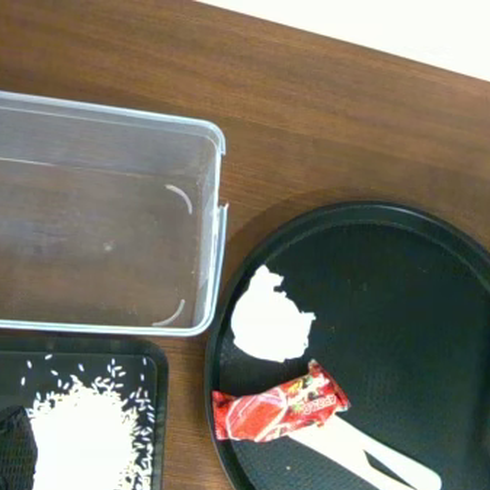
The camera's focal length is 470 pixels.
Q1. Would you say the round black tray seen at 426,340 is left or right of the gripper?
A) right B) left
A1. A)

Q2. Compute the distance along the gripper's forward axis from the finger tips to the round black tray seen at 426,340.
A) 0.109 meters B) 0.344 meters C) 0.194 meters D) 0.062 meters
A2. B)

